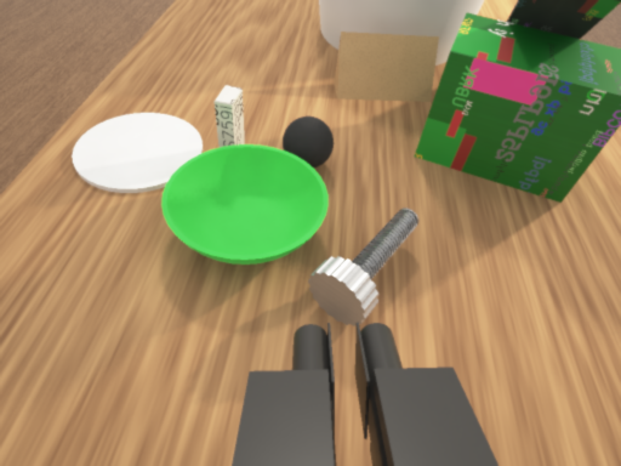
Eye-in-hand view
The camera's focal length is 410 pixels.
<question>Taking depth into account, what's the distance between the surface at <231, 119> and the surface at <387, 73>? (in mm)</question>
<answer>186mm</answer>
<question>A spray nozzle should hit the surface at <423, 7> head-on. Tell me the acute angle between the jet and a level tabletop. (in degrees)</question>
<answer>8°</answer>
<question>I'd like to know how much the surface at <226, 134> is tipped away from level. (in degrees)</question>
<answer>90°</answer>
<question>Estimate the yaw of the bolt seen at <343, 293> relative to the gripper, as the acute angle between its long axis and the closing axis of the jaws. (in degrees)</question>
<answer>51°</answer>
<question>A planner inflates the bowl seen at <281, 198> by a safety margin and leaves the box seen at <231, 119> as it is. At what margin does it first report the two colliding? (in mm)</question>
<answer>10mm</answer>
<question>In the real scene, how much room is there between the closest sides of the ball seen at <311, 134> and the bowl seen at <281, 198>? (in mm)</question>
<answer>11mm</answer>
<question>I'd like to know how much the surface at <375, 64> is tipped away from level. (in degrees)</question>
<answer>61°</answer>
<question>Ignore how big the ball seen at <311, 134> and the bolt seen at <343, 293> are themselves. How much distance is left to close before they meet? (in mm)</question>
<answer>72mm</answer>
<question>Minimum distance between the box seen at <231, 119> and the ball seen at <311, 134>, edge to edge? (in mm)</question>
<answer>32mm</answer>
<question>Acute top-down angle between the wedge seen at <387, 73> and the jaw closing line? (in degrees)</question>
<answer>4°</answer>
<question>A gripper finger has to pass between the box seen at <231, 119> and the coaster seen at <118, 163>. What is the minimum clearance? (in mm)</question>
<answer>17mm</answer>
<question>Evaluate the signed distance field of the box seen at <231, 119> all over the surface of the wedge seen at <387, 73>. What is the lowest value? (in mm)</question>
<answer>121mm</answer>
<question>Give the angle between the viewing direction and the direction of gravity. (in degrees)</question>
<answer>41°</answer>
